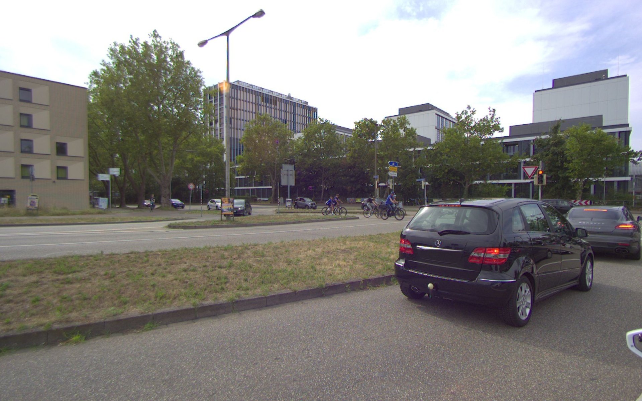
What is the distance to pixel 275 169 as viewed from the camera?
7202 centimetres

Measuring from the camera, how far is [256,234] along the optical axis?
1120 cm

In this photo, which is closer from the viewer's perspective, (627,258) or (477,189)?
(627,258)

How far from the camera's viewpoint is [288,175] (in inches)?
1497

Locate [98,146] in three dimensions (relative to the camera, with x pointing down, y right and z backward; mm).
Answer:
(-9165, -37832, -55337)

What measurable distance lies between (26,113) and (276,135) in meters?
38.8

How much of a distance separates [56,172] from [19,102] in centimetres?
798

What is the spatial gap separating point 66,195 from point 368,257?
4588 centimetres

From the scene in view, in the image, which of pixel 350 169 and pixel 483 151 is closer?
pixel 483 151

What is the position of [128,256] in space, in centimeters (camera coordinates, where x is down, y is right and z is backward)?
(92, -352, -595)

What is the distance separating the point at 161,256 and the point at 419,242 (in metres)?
4.61

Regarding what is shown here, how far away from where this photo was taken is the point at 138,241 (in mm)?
9190

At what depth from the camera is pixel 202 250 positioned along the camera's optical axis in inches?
269

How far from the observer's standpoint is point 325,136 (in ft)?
178

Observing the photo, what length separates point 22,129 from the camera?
3692cm

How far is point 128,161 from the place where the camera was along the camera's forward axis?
5956 cm

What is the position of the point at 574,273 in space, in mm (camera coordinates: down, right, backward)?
(1183, 4358, -5720)

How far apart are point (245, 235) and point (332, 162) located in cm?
4338

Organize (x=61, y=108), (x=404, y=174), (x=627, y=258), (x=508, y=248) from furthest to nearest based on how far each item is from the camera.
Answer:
1. (x=404, y=174)
2. (x=61, y=108)
3. (x=627, y=258)
4. (x=508, y=248)

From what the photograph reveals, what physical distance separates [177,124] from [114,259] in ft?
147

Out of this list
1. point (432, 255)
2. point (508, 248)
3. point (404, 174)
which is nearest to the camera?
point (508, 248)

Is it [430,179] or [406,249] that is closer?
[406,249]

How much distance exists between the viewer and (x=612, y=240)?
8.58 metres
